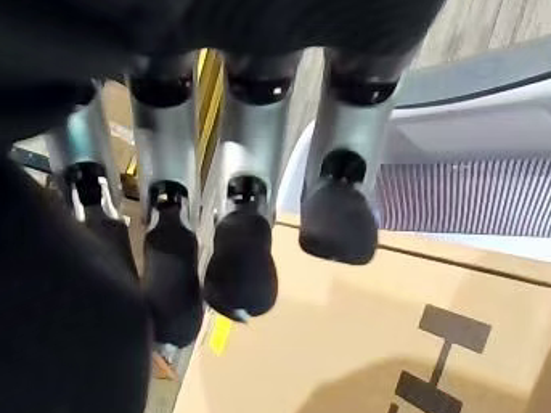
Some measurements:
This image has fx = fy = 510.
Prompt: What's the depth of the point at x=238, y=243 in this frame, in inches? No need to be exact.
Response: 5 in

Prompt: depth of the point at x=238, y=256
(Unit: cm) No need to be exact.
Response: 12 cm

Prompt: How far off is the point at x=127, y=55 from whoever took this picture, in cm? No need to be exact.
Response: 7 cm

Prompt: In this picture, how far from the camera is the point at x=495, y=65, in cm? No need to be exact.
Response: 40 cm

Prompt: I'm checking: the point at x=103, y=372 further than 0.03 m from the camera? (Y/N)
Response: Y

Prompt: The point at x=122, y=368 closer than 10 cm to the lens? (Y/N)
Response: Y

